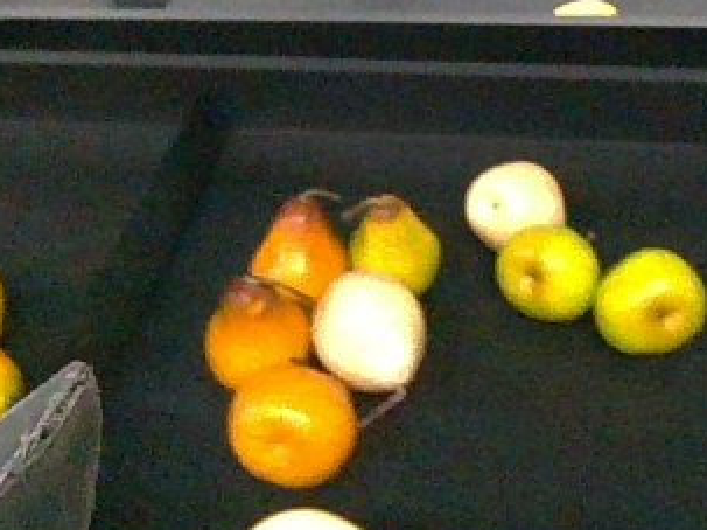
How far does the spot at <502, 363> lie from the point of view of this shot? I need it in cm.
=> That's 67.6 centimetres.
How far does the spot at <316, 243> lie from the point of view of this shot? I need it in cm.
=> Approximately 70.1 centimetres.
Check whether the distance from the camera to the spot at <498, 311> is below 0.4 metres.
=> No
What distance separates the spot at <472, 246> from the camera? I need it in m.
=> Approximately 0.775 metres.
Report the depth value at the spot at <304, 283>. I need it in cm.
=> That's 67.9 centimetres.
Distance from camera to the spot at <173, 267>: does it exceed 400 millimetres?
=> Yes
